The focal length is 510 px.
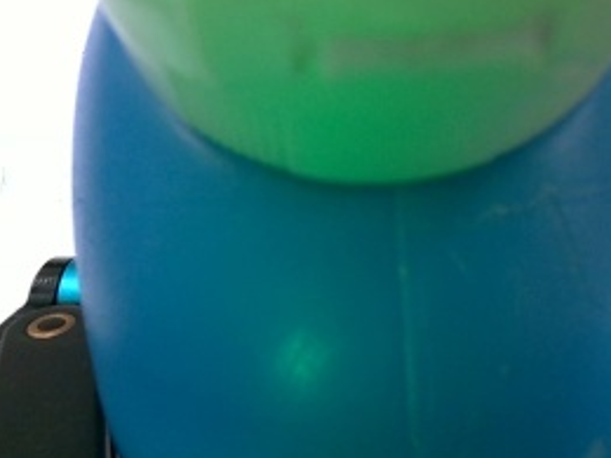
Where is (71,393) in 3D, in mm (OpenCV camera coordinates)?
(-32, 22, 68)

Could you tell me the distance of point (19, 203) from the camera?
0.220 meters

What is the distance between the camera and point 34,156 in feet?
0.752

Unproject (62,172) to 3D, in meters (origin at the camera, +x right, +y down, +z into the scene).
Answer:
(-0.110, -0.025, 0.226)

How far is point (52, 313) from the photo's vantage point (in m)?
0.086

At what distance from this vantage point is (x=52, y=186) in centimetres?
22.3

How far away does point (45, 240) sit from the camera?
0.214 meters

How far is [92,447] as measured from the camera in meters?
0.060

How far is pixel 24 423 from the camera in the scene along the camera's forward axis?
6.2 centimetres

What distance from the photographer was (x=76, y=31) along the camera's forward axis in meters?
0.256

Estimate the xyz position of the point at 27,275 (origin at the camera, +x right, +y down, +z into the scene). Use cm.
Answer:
(-11.6, 2.0, 20.8)

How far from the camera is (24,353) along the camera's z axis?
0.075m
